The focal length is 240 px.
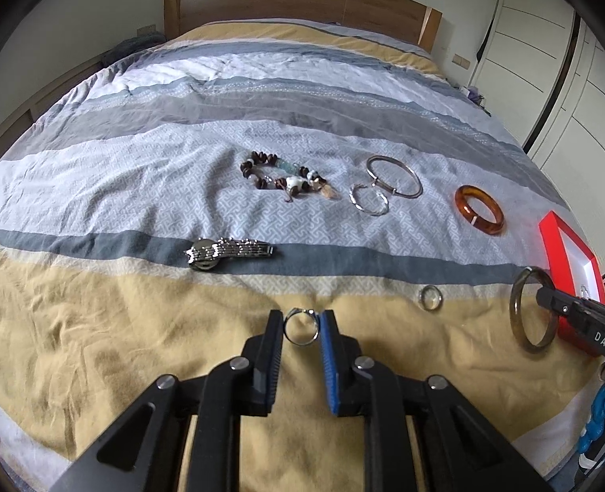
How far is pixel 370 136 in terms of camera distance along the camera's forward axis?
11.55 inches

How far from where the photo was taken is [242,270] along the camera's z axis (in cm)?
16.0

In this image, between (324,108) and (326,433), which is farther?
(324,108)

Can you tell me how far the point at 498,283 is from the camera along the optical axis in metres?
0.183

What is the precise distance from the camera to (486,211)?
0.797ft

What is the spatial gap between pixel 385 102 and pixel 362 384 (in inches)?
19.84

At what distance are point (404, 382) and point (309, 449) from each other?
74mm

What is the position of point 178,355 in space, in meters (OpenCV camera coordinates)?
(-0.072, 0.063, 0.118)

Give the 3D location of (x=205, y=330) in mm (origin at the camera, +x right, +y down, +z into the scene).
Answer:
(-57, 49, 128)

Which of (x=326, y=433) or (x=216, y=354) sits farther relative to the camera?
(x=216, y=354)

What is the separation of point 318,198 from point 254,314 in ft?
0.376

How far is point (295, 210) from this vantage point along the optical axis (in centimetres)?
19.3

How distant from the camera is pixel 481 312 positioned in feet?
0.543

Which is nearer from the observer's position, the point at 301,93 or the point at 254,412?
the point at 254,412

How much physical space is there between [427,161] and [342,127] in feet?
0.404

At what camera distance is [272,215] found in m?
0.187

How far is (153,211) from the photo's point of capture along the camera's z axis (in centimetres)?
17.6

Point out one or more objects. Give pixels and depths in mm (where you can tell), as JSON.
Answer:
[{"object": "small silver ring", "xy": [301, 330]}, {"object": "metal watch", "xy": [226, 253], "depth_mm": 162}, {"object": "beaded bracelet", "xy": [284, 176]}]
